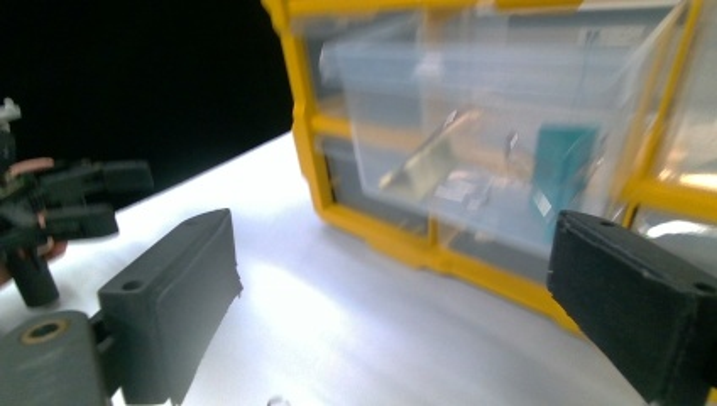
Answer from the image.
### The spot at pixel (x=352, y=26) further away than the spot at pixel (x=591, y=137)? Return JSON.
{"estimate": true}

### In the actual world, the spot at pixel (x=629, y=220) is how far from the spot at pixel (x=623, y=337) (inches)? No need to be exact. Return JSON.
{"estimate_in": 6}

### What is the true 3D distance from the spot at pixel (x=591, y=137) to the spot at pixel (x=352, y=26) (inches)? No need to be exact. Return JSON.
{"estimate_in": 7}

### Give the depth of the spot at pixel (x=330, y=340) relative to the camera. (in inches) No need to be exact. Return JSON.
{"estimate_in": 11}

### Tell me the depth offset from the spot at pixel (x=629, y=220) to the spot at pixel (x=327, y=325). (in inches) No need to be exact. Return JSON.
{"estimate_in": 4}

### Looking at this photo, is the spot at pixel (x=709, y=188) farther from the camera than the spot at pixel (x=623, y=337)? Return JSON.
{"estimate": true}

